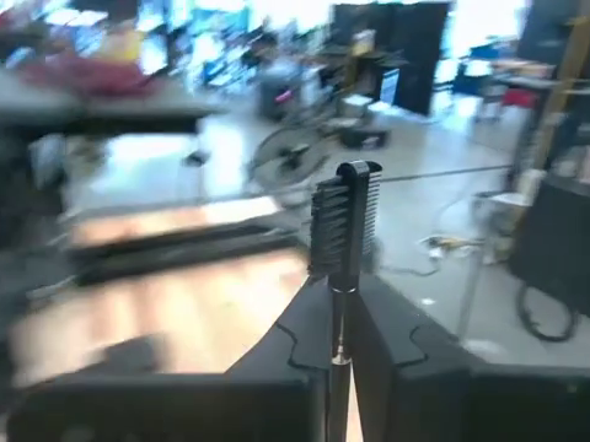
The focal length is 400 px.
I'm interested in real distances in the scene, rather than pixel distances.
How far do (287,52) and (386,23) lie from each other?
1.20 meters

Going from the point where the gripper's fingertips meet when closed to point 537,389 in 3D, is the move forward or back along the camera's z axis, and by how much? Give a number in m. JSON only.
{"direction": "back", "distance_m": 0.074}

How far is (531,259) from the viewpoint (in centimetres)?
204.9

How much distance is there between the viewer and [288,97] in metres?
4.65

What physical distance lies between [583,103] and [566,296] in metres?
1.39

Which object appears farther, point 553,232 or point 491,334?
point 553,232

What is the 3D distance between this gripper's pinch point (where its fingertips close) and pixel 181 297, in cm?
39.9

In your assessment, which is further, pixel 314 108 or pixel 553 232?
pixel 314 108

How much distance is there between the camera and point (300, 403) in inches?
1.38

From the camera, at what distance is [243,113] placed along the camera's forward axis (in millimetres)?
4887

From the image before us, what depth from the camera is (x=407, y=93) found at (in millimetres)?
4894

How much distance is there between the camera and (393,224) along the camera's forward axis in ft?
8.68

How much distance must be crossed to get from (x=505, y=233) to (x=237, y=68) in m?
3.92

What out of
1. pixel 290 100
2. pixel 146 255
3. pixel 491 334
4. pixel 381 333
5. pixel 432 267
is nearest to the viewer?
pixel 381 333

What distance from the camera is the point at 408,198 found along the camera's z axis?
3078 mm

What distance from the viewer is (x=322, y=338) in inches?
2.71

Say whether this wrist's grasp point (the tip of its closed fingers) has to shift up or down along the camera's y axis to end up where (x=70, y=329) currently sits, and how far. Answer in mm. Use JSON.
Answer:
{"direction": "down", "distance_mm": 93}

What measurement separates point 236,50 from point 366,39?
1.68 metres

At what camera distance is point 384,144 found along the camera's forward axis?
14.421 ft

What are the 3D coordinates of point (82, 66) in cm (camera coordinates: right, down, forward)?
(-38.5, -28.0, 72.3)

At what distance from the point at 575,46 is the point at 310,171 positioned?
1.70 m

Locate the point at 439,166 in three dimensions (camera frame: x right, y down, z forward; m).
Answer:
(1.410, -0.533, 3.871)

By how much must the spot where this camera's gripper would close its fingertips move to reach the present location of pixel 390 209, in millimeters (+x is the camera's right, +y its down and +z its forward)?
(673, -103, 2745)

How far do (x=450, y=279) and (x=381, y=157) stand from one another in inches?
82.75

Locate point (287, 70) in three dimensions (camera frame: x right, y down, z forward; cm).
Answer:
(-9.2, -179.8, 476.4)

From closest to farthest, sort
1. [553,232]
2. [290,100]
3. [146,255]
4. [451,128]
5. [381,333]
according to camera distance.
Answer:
1. [381,333]
2. [146,255]
3. [553,232]
4. [290,100]
5. [451,128]

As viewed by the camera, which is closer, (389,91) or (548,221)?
(548,221)
